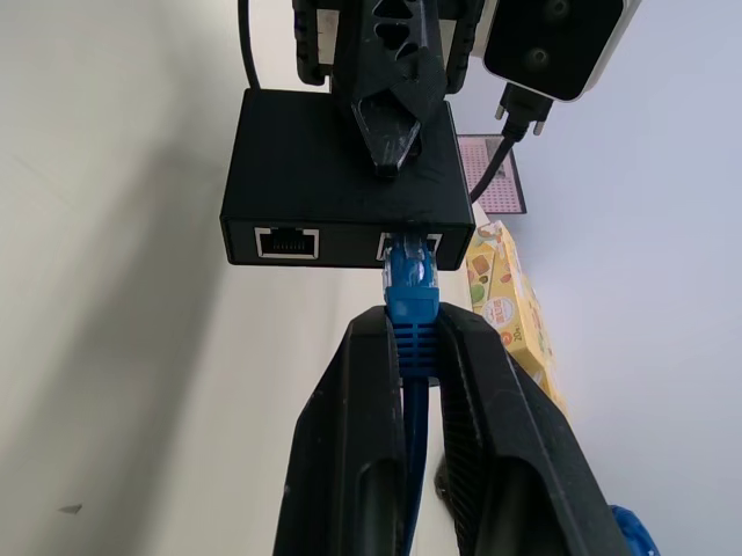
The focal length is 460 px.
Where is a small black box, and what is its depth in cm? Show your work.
Position in the image: (307, 203)
Edge pixels: (228, 176), (464, 183)
Apparent span = √((464 − 228)² + (183 − 176)²) = 236 px
Real span ≈ 5.4 cm
Depth = focal length × real span / apparent span = 460 × 5.4 / 236 = 10.5 cm
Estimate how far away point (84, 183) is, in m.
0.17
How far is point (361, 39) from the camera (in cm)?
11.2
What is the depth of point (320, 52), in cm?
15.2
